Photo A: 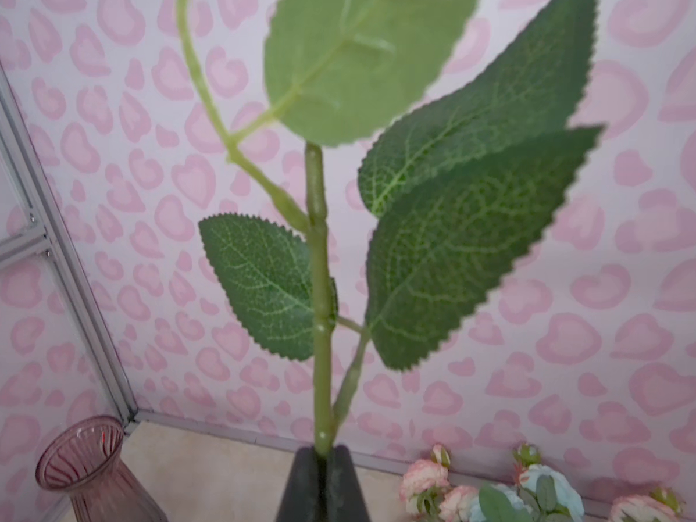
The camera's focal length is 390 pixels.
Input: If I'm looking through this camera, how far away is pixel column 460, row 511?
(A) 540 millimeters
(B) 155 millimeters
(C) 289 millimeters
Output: A
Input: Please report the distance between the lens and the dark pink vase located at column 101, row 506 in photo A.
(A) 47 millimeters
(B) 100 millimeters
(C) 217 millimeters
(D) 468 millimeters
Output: D
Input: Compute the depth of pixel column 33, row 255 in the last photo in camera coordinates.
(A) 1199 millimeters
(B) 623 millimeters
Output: B
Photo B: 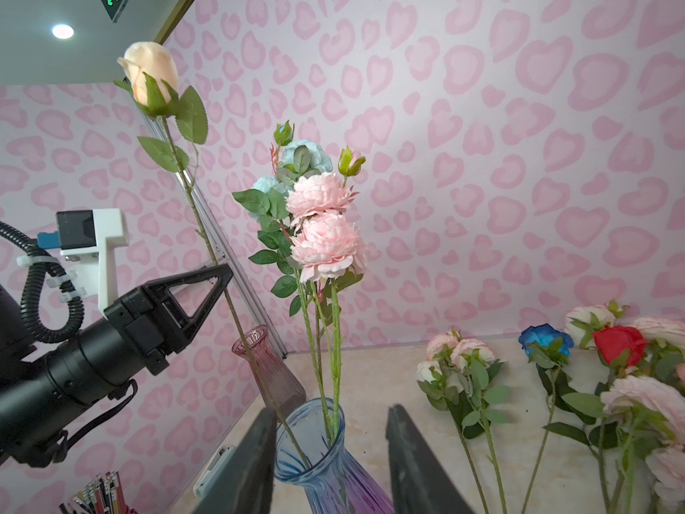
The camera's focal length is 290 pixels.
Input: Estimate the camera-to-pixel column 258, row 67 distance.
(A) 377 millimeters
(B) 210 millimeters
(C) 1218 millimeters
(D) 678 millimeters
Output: D
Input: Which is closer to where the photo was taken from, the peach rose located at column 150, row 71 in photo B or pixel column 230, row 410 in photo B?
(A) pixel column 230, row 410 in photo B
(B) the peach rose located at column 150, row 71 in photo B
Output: B
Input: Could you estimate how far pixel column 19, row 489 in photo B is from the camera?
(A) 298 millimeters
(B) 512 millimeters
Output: B
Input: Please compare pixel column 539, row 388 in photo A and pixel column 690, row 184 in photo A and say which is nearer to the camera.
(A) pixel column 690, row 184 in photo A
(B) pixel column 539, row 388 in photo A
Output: A
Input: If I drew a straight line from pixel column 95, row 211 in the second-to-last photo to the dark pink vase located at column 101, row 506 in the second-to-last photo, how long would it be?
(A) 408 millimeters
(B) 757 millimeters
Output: A
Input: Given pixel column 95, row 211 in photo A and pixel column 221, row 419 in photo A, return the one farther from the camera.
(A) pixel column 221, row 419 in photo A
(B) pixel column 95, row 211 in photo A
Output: A
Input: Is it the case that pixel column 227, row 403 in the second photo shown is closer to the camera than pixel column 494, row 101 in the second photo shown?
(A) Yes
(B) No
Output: B
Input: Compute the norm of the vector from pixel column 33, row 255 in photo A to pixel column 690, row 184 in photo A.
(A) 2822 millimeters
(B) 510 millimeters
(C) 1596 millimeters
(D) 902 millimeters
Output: D
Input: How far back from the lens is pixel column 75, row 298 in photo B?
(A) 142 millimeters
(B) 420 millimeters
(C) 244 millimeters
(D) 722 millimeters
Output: C
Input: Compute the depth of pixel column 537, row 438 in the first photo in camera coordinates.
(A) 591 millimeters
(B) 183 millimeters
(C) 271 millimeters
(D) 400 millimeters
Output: A
